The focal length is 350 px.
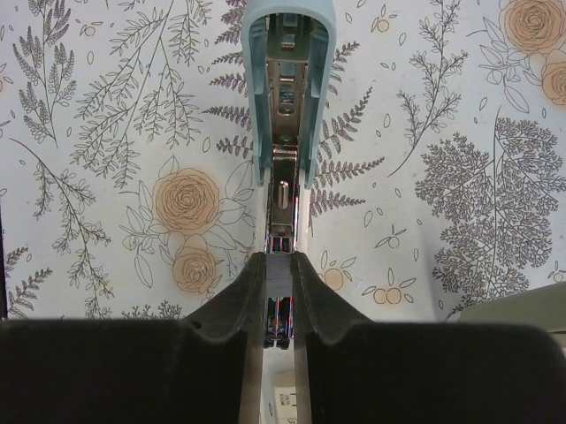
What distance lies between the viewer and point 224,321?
0.249ft

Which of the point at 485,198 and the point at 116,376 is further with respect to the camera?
the point at 485,198

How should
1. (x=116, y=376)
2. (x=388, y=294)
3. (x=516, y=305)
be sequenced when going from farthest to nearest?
(x=388, y=294) → (x=516, y=305) → (x=116, y=376)

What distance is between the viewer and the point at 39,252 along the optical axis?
20.6 centimetres

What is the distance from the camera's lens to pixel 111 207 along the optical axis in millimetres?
207

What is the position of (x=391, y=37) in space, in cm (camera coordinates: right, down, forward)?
(6.5, -10.8, 20.9)

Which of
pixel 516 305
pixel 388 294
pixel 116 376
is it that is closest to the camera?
pixel 116 376

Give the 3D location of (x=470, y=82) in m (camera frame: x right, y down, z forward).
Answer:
(0.113, -0.080, 0.207)

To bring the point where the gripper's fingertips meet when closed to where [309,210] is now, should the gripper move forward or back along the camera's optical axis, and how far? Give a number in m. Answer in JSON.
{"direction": "forward", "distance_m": 0.056}

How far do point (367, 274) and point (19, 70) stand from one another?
0.801ft

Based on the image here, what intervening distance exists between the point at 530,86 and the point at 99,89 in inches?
10.26

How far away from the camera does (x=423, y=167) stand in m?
0.206

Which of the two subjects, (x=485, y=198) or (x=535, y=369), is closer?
(x=535, y=369)

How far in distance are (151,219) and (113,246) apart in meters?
0.028

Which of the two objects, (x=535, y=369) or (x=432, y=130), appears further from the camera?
(x=432, y=130)

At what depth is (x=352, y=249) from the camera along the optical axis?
20.5 centimetres

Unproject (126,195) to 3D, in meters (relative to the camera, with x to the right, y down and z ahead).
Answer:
(-0.093, -0.012, 0.207)

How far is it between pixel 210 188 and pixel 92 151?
2.97 inches

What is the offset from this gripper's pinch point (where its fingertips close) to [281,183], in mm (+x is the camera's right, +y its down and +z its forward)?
(1, -35, 22)

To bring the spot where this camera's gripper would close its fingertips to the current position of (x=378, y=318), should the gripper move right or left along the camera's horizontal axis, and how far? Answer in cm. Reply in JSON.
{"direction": "right", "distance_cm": 5.8}

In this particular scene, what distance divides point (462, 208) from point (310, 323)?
0.167 metres

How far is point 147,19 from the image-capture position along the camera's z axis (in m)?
0.210

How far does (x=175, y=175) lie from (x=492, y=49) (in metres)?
0.206

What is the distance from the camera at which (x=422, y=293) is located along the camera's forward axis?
20.4 cm

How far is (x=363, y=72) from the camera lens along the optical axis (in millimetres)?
208

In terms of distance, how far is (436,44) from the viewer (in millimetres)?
208

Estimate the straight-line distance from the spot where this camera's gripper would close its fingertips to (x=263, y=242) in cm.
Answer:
5.7
